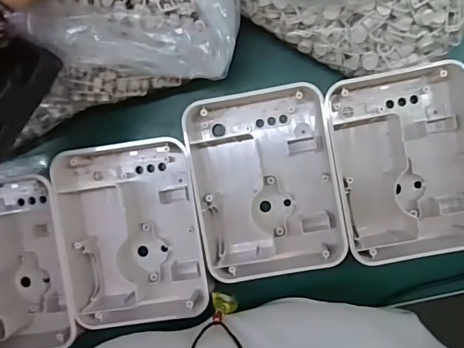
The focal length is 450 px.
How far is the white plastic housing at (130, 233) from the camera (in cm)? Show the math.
Endpoints: (115, 144), (144, 323)
Real span ≈ 13.3 cm
Span in the image = sqrt((144 - 115)^2 + (323 - 144)^2) = 181 px
Depth = focal length * real span / span in the image = 450 * 13.3 / 181 = 33.1 cm
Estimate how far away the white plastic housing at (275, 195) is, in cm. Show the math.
Endpoints: (248, 92), (282, 275)
Real span ≈ 13.4 cm
Span in the image = sqrt((282 - 248)^2 + (275 - 92)^2) = 186 px
Depth = focal length * real span / span in the image = 450 * 13.4 / 186 = 32.4 cm
